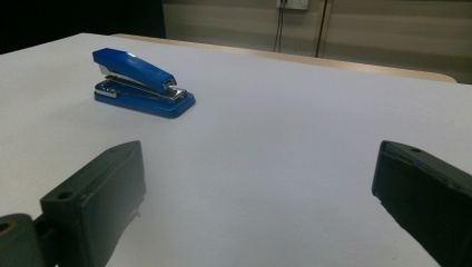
Input: The blue stapler width? Measure in cm.
Output: 5.7
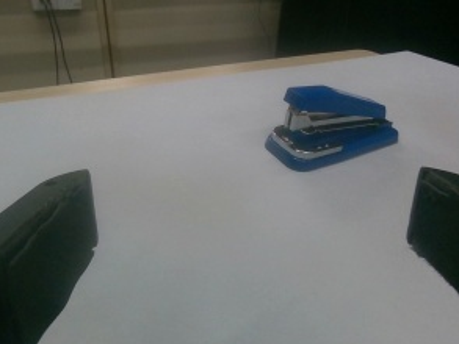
Input: The stapler seen at (336,127) width? Measure in cm.
Output: 6.9
